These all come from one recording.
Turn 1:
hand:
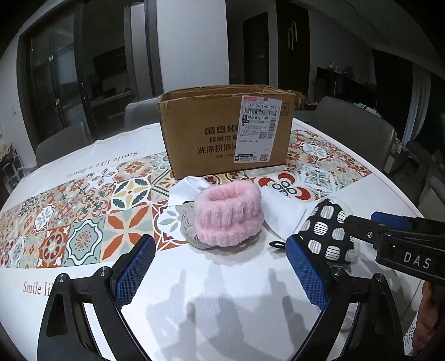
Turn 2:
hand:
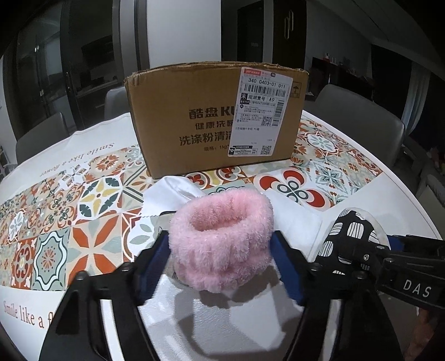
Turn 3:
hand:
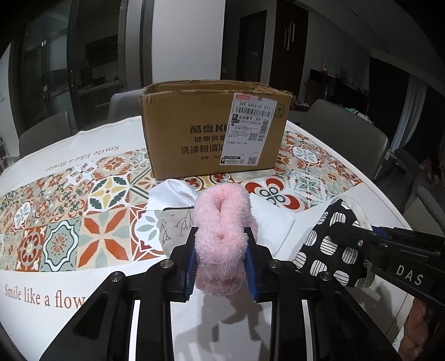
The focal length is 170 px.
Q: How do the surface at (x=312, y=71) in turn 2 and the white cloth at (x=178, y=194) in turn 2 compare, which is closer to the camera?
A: white cloth at (x=178, y=194) in turn 2
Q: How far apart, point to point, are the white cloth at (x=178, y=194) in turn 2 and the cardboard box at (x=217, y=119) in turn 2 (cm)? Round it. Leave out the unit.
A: 10
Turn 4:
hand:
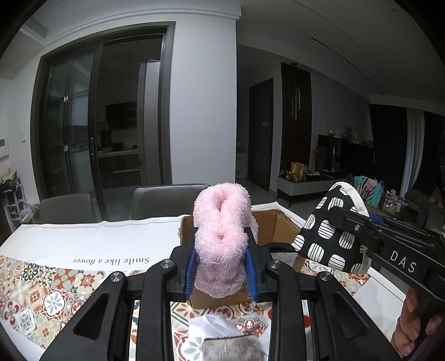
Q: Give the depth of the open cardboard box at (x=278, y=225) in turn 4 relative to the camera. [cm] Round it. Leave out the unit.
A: 39
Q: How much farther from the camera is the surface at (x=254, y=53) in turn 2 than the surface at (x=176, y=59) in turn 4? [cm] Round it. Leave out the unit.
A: 113
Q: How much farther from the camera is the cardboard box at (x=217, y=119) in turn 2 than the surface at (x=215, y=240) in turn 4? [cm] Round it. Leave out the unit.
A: 10
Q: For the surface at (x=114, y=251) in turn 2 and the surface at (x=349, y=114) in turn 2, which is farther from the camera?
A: surface at (x=349, y=114) in turn 2
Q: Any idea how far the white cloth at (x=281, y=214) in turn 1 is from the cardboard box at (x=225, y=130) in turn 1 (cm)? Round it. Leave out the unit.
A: 16
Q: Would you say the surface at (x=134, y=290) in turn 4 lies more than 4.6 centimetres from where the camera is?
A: Yep.
